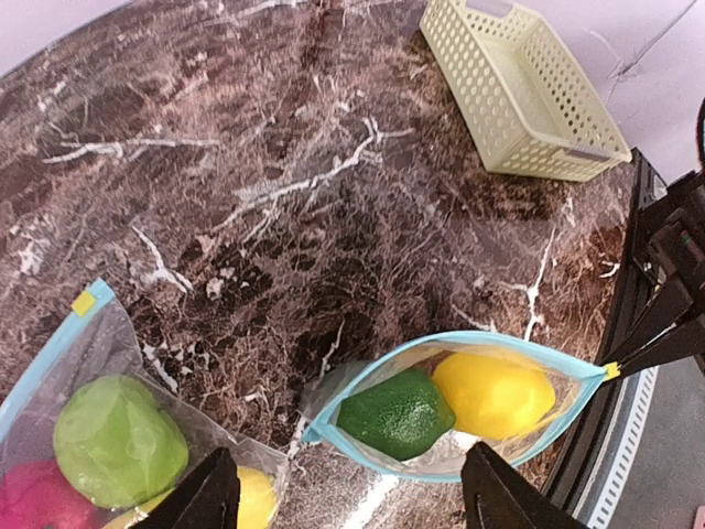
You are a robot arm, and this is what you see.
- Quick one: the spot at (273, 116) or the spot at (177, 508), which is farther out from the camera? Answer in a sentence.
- Between the spot at (177, 508) and the spot at (273, 116), the more distant from the lens is the spot at (273, 116).
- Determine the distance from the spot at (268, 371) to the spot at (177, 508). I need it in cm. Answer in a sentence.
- The Euclidean distance from the spot at (268, 371) to the spot at (177, 508) measures 19.5 cm.
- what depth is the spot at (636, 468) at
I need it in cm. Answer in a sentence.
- As far as I can tell, the spot at (636, 468) is 30.0 cm from the camera.
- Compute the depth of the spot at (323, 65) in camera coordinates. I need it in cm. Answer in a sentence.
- The camera depth at the spot at (323, 65) is 37.9 cm.
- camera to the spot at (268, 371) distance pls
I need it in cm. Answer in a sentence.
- As far as I can tell, the spot at (268, 371) is 25.3 cm from the camera.
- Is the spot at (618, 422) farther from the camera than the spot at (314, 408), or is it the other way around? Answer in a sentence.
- Between the spot at (314, 408) and the spot at (618, 422), the one that lies farther from the camera is the spot at (618, 422).
